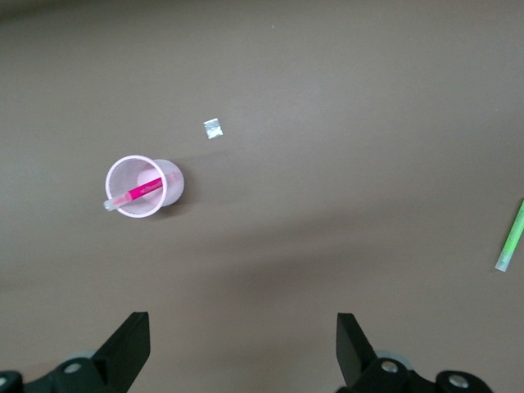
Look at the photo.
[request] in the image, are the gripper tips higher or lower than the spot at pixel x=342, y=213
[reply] lower
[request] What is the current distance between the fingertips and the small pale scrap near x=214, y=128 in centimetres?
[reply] 41.7
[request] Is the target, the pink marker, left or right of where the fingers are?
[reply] left
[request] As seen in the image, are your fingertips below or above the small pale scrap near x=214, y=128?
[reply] below
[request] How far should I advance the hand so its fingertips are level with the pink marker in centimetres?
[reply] 29.6
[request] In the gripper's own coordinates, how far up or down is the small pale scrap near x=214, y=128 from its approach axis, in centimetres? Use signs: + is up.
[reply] 14.9
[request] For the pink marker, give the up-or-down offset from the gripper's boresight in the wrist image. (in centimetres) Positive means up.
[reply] 3.5
